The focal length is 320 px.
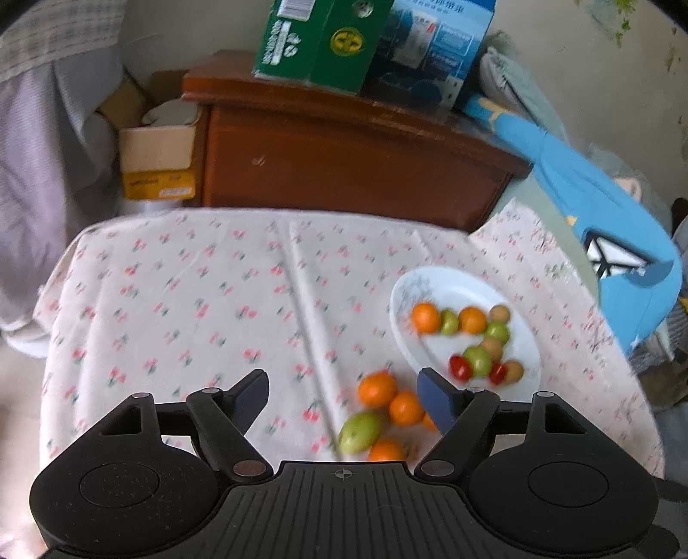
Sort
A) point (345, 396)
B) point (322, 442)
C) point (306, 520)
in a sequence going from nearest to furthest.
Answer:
point (306, 520), point (322, 442), point (345, 396)

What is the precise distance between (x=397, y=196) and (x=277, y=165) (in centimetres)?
17.6

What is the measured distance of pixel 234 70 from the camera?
28.4cm

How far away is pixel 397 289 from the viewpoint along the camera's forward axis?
1.146ft

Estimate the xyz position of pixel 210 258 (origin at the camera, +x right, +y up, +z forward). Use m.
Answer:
(-0.142, 0.041, 0.318)

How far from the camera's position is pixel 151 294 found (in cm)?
26.4

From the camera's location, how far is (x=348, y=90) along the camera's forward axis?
293mm

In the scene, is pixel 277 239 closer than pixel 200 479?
No

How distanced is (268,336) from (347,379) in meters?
0.080

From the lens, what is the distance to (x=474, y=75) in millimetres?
507

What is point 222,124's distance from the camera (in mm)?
297

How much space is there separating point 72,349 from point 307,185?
324 millimetres

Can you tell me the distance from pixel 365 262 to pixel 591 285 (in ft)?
1.020

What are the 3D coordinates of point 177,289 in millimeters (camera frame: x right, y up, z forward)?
(-160, 7, 278)

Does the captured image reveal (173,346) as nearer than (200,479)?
No

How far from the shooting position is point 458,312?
0.372 meters

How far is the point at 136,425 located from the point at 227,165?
0.334 m

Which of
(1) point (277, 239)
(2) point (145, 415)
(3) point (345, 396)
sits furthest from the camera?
(1) point (277, 239)

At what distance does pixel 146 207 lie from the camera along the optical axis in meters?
0.461

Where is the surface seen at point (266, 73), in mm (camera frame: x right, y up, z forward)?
(-80, 229, 264)

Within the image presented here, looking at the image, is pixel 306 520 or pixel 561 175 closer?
pixel 306 520

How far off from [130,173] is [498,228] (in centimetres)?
61.5

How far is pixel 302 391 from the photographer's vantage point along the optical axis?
0.252 m
